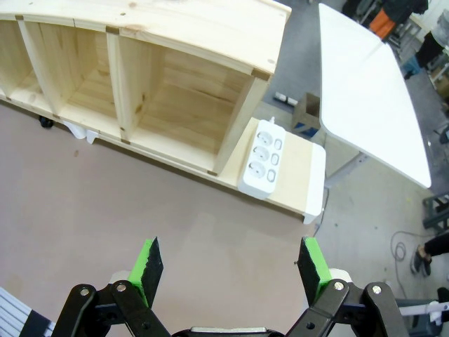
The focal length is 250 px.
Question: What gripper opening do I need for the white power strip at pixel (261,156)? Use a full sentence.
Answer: The white power strip at pixel (261,156) is approximately 7.0 centimeters in width.

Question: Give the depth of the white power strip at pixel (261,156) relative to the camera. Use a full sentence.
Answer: From the lens, the white power strip at pixel (261,156) is about 51.9 centimeters away.

